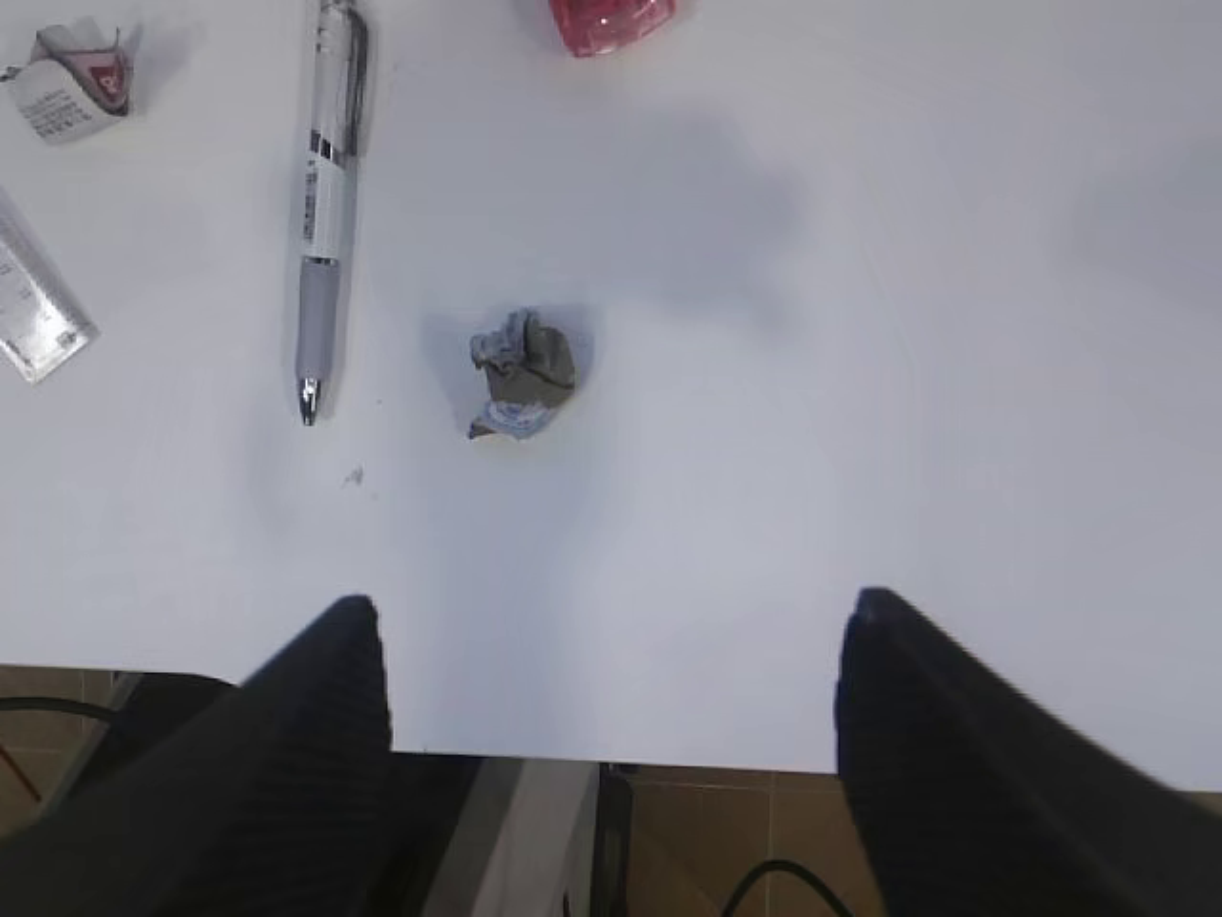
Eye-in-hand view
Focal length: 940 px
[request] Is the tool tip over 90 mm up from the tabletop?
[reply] yes
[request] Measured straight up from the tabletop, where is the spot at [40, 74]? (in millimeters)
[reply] about 27 mm
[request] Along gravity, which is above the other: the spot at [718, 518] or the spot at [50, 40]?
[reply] the spot at [50, 40]
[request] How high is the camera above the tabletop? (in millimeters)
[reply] about 315 mm
